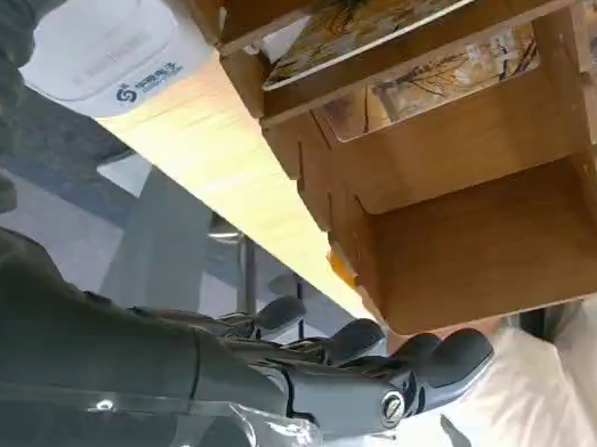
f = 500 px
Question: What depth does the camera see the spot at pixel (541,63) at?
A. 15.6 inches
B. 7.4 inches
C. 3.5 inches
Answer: B

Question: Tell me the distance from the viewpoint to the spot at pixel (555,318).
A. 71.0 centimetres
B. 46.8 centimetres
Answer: A

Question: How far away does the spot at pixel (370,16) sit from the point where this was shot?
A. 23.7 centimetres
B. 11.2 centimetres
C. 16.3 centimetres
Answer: B

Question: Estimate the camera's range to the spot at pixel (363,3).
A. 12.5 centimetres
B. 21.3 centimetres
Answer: A

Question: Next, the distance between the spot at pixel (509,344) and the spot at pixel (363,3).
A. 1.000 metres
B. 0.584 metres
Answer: B

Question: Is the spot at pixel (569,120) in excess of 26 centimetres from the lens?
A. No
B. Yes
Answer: A

